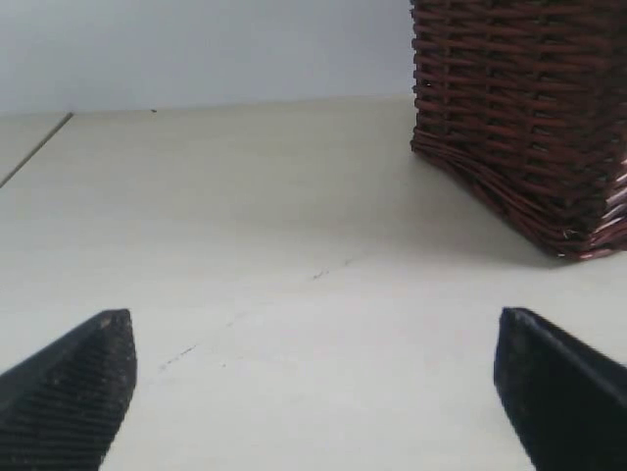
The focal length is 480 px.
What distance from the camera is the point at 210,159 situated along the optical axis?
548 millimetres

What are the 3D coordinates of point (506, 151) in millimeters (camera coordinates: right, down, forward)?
(170, -54, 421)

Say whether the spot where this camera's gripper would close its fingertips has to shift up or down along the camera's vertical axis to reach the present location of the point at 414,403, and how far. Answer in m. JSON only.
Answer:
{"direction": "down", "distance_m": 0.080}

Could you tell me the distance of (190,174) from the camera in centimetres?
52.5

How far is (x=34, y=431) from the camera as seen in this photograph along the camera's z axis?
0.263ft

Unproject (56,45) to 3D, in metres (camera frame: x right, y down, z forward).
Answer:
(-0.329, -0.217, 0.629)

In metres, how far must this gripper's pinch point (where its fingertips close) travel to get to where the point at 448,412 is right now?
0.196

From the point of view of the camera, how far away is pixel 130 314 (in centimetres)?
36.3

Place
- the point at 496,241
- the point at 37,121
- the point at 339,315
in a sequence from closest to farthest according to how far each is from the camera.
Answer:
the point at 339,315, the point at 496,241, the point at 37,121

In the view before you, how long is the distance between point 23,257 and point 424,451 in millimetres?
366

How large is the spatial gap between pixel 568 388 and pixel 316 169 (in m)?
0.434

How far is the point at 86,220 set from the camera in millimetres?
467

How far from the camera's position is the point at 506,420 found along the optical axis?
274mm

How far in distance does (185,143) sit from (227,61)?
0.133 meters

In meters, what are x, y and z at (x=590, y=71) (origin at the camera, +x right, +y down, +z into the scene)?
(0.187, -0.095, 0.327)

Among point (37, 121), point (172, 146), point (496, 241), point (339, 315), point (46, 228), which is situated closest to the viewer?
point (339, 315)

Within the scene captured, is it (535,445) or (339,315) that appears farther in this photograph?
(339,315)

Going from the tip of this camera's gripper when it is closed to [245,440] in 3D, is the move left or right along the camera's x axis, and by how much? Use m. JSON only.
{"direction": "left", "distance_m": 0.039}

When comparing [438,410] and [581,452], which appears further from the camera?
[438,410]

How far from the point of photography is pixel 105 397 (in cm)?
10.4

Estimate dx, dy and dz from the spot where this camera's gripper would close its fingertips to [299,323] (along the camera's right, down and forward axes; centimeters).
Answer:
(-1.0, 4.6, 22.3)

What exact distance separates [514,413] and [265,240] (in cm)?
32.4

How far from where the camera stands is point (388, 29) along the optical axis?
0.608 m

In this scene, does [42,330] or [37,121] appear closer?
[42,330]

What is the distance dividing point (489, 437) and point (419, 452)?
0.040 m

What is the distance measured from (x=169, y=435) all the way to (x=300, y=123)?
1.351 ft

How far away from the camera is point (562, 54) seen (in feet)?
1.133
